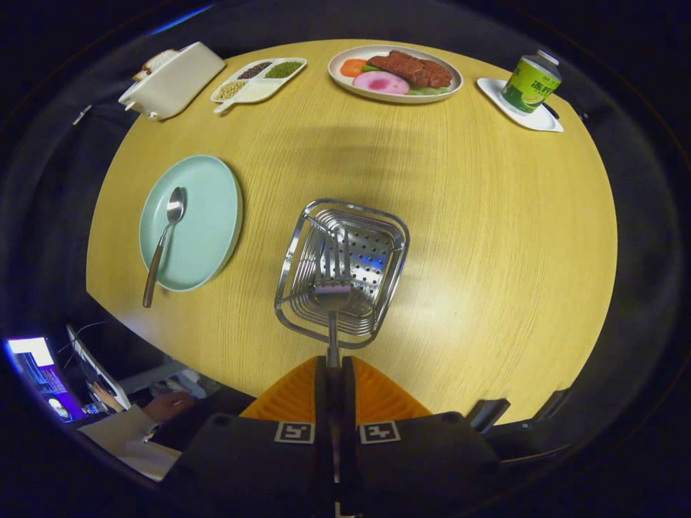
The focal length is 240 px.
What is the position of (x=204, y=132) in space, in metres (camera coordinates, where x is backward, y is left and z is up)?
(-0.291, 0.237, 0.253)

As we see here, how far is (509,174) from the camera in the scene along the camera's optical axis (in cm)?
22.7

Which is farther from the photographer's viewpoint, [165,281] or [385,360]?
[165,281]

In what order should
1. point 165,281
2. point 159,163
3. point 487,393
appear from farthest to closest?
1. point 159,163
2. point 165,281
3. point 487,393

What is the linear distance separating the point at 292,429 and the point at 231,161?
1.132ft

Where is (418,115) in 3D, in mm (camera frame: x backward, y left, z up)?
(-246, -98, 219)

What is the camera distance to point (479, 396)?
0.707ft

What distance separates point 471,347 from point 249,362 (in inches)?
10.75

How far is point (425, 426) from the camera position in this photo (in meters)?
0.058

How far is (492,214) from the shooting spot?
0.229m

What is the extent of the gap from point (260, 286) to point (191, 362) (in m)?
0.204

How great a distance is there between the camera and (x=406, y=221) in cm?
24.2

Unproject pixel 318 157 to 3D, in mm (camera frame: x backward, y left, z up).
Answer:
(-260, 32, 141)

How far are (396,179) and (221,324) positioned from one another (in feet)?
0.970

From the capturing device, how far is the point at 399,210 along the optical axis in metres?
0.244

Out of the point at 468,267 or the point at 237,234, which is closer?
the point at 468,267

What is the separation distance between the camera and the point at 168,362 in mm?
1042

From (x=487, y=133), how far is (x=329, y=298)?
316mm

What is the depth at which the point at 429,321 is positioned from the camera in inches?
9.12

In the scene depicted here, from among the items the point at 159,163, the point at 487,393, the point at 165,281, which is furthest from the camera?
the point at 159,163

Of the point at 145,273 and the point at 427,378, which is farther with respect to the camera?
the point at 145,273

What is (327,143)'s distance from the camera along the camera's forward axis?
0.260 m

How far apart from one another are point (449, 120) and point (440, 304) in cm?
27.2
